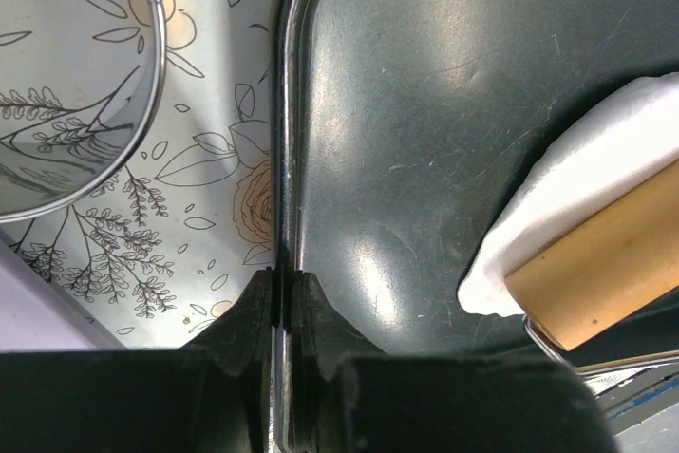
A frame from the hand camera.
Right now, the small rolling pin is 13.6 centimeters from the gripper tips.
